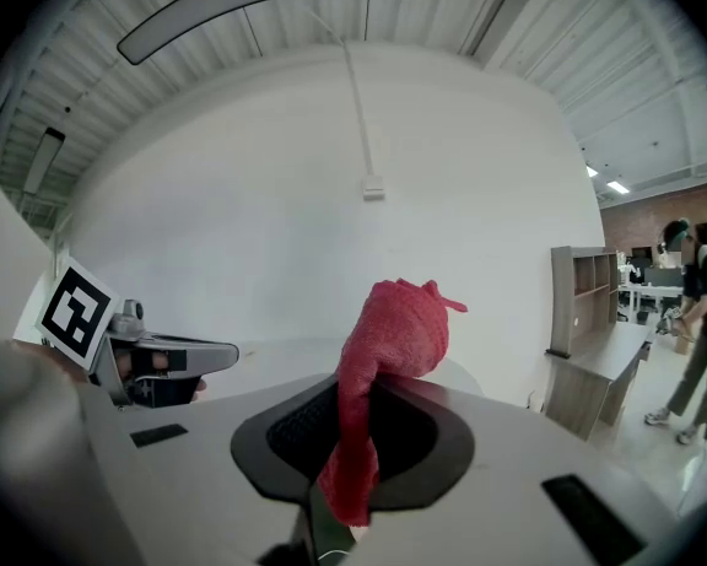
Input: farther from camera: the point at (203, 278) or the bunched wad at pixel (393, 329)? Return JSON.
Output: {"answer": "point at (203, 278)"}
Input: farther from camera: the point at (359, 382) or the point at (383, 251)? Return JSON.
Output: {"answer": "point at (383, 251)"}
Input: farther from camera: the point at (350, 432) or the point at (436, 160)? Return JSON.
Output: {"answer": "point at (436, 160)"}
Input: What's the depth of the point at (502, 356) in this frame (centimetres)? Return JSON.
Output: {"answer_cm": 69.8}
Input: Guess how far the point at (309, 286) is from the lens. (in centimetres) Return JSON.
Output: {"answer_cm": 70.2}
